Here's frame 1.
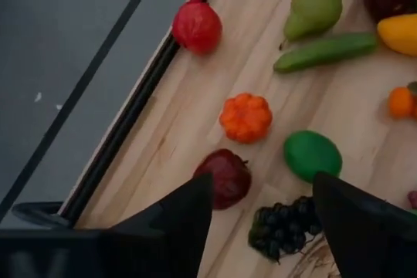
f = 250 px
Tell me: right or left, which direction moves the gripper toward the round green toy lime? Right
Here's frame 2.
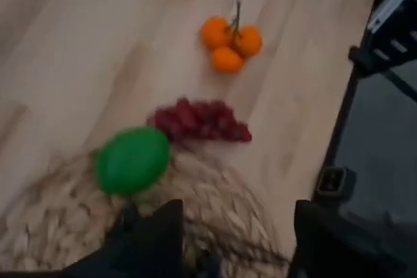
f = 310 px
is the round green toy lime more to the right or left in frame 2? Left
